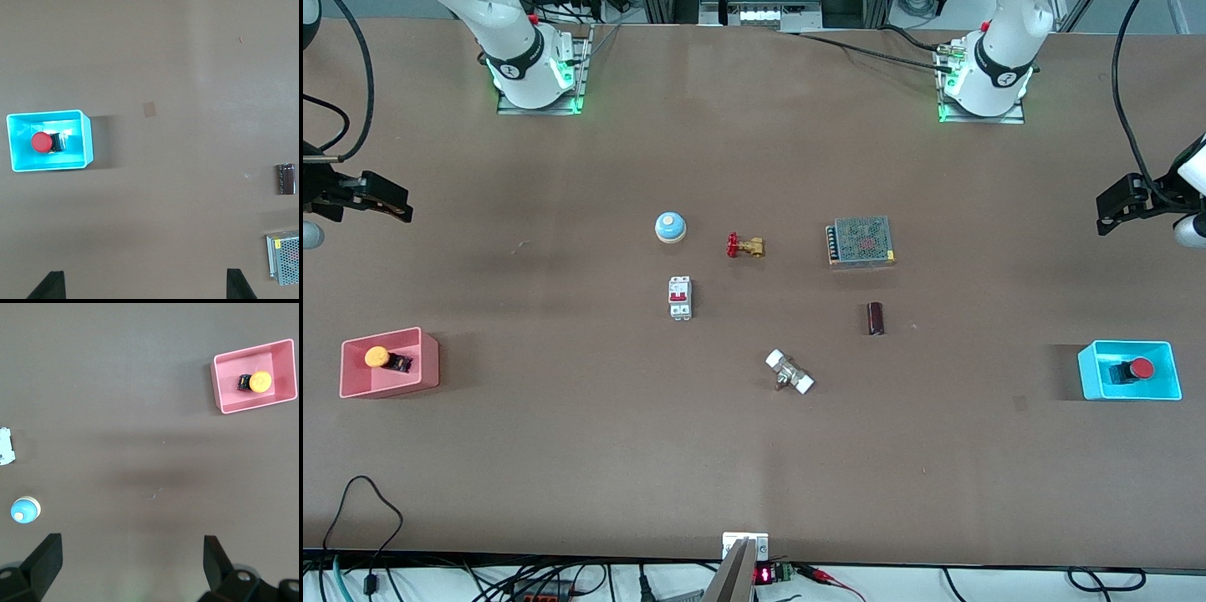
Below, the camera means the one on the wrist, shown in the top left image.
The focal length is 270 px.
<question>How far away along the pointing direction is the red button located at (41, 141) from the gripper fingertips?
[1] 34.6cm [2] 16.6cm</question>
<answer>1</answer>
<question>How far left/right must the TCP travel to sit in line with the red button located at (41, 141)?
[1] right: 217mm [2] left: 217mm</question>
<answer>2</answer>
